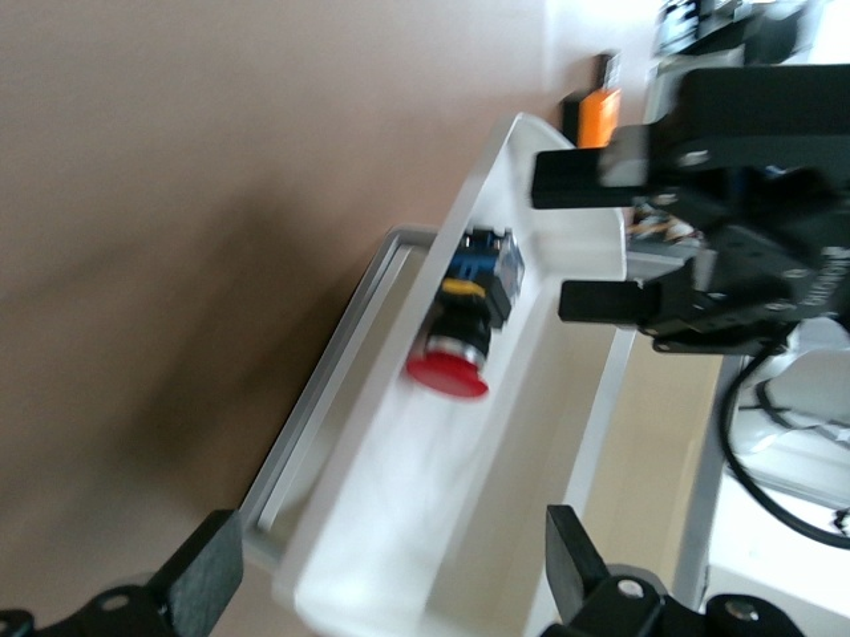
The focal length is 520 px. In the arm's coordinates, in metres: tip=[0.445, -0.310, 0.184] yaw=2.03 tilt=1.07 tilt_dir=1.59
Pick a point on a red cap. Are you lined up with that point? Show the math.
Red cap: at (449, 374)
Where the gripper would land if lowered straight down: (76, 362)
Error right in the picture ≈ 0.088 m
Error up in the picture ≈ -0.005 m
Picture right, in the arm's axes = (cos(yaw), sin(yaw)) = (cos(2.03), sin(2.03)) = (-0.443, 0.896)
Picture up, in the arm's axes = (-sin(yaw), cos(yaw)) = (-0.896, -0.443)
Move = error right · picture right + error up · picture up = 0.088 · (-0.443, 0.896) + (-0.005) · (-0.896, -0.443) = (-0.035, 0.081) m
Goal = tip + move = (0.445, -0.310) + (-0.035, 0.081) = (0.410, -0.229) m
Distance to move = √((-0.035)² + 0.081²) = 0.088 m
Lined up (within 0.02 m)? 0.088 ≥ 0.02, so no
